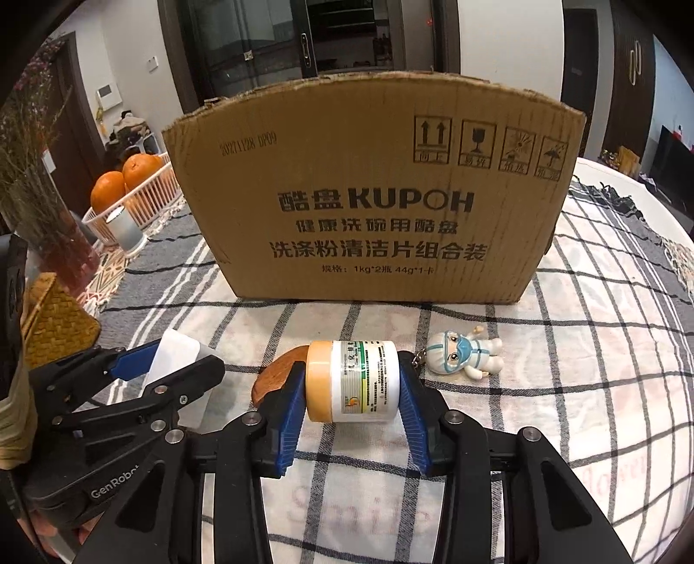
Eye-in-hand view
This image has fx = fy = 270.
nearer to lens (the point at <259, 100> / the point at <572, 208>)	the point at <259, 100>
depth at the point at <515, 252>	14 cm
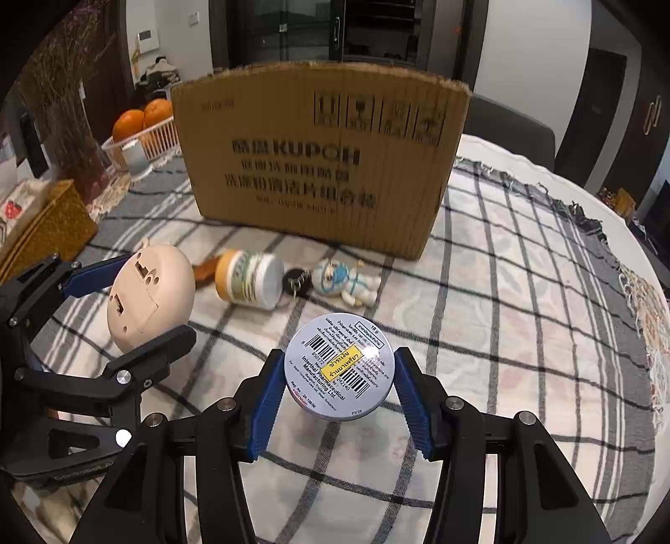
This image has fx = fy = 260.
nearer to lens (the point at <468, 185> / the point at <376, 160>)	the point at <376, 160>
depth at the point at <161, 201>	28 cm
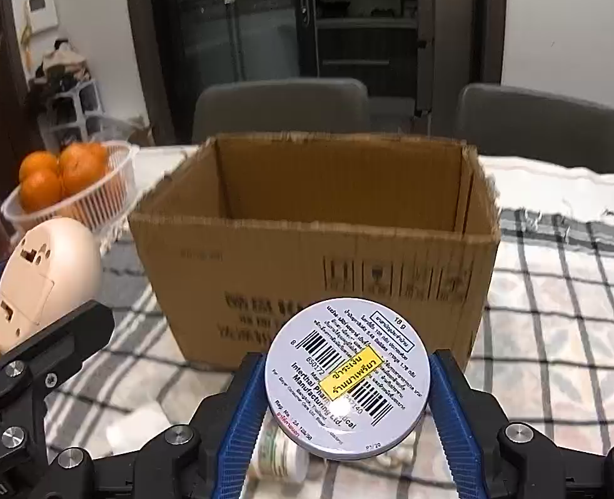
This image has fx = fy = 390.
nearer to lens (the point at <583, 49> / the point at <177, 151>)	the point at <177, 151>
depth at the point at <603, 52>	97 cm
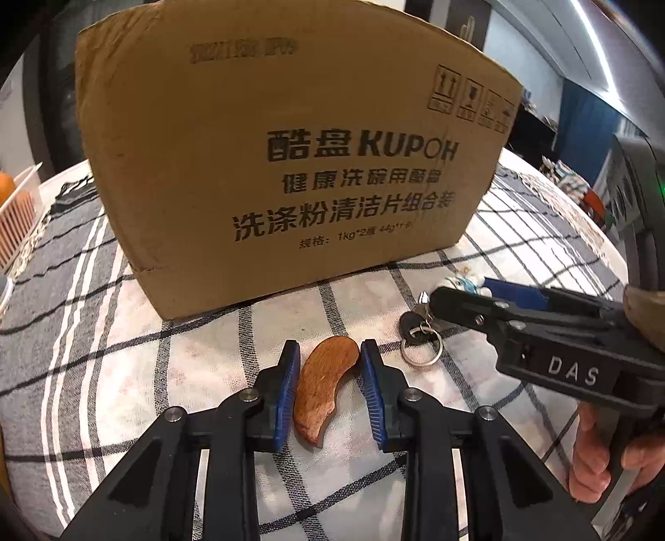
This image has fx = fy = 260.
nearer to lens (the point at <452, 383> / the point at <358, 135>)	the point at <358, 135>
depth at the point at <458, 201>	15 cm
